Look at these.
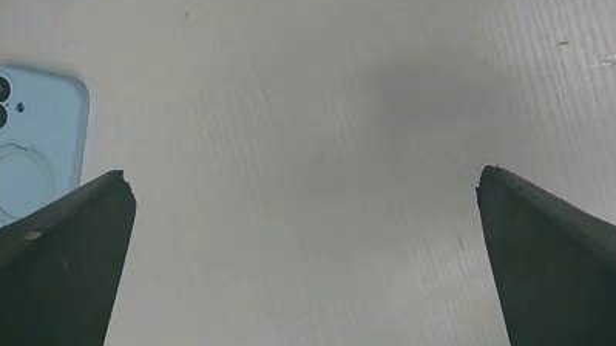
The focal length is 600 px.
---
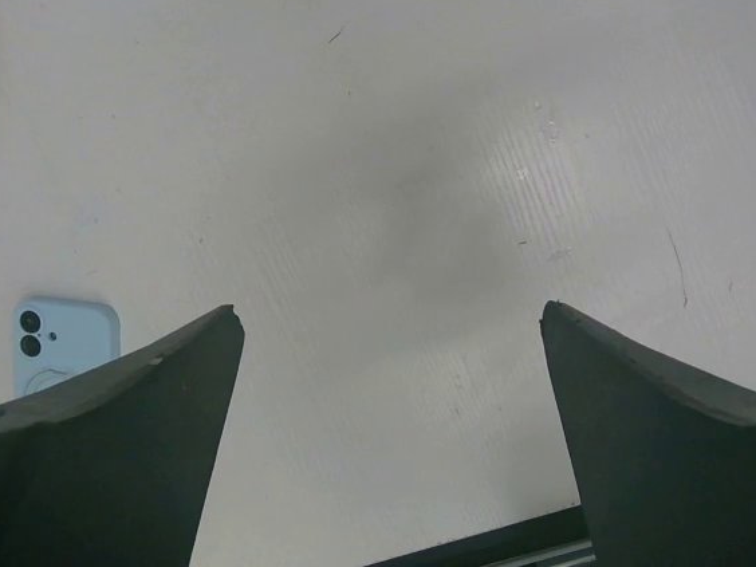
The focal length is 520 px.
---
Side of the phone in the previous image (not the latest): left.
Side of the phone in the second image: left.
